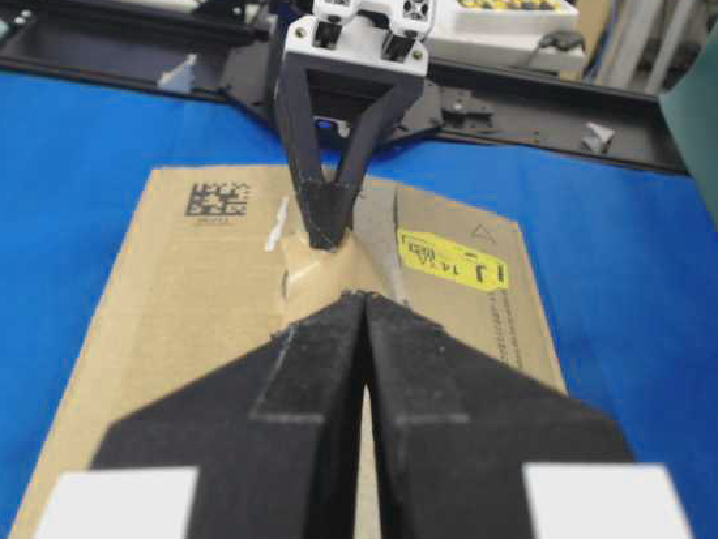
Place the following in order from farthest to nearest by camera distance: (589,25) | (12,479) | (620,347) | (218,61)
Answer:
(589,25) > (218,61) > (620,347) > (12,479)

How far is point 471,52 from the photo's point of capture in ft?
3.70

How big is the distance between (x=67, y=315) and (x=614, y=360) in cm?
35.5

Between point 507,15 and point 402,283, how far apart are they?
834mm

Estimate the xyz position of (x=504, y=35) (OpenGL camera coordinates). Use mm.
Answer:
(197, 317, -1154)

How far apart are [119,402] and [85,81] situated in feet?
1.68

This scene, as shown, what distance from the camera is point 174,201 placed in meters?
0.43

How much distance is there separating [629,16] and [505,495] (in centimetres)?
288.3

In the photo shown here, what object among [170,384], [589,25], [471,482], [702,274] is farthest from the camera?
[589,25]

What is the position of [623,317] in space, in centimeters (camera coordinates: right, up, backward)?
(19.2, -3.5, -61.5)

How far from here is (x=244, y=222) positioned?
1.372 feet

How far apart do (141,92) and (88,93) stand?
46 mm

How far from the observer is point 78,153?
0.66 metres

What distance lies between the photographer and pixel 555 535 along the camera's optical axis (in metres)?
0.08

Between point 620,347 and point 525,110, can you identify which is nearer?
point 620,347

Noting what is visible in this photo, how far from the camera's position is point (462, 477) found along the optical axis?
3.35 inches

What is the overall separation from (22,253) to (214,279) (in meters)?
0.23

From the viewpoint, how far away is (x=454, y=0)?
114.3 cm

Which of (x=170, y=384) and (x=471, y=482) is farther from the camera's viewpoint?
(x=170, y=384)

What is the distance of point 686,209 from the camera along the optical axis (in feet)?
2.52

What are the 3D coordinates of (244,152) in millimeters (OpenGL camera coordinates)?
(-95, 98, -708)

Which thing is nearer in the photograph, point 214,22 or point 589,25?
point 214,22

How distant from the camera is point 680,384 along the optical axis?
0.57m
